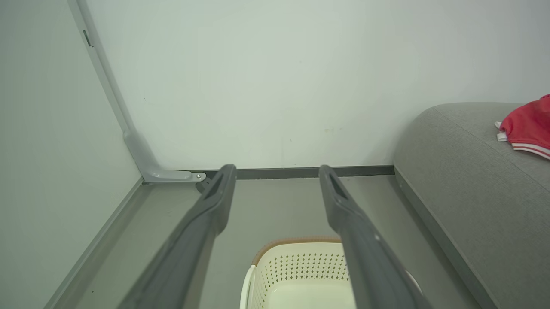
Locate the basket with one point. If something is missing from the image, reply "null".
column 297, row 274
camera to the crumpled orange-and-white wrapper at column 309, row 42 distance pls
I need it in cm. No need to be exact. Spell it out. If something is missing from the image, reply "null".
null
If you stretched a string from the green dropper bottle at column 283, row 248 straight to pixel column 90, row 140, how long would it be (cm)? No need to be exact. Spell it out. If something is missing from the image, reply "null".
null
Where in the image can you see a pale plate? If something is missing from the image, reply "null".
null
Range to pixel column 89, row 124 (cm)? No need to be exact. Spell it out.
Fifty-one centimetres.
